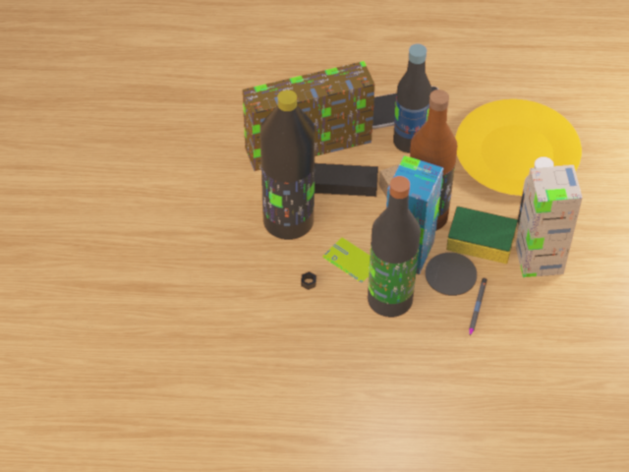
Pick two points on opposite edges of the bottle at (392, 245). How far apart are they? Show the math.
Real size ≈ 7.3 cm
Endpoints: (371, 244), (418, 248)
Size in the image = sqrt((418 - 371)^2 + (248 - 244)^2) = 47 px
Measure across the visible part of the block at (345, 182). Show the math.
Real size ≈ 5.4 cm
Endpoints: (345, 195), (346, 164)
Size in the image = sqrt((346 - 345)^2 + (195 - 164)^2) = 31 px
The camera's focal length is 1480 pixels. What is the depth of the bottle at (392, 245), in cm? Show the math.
Depth = focal length * real size / size in the image = 1480 * 7.3 / 47 = 229.9 cm
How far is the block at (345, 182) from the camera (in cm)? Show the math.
Depth = focal length * real size / size in the image = 1480 * 5.4 / 31 = 257.8 cm
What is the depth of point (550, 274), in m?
2.475
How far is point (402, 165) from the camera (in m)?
2.360
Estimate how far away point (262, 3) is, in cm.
285.9
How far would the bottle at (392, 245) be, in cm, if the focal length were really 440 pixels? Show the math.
Depth = focal length * real size / size in the image = 440 * 7.3 / 47 = 68.3 cm
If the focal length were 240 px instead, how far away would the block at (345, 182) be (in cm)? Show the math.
Depth = focal length * real size / size in the image = 240 * 5.4 / 31 = 41.8 cm
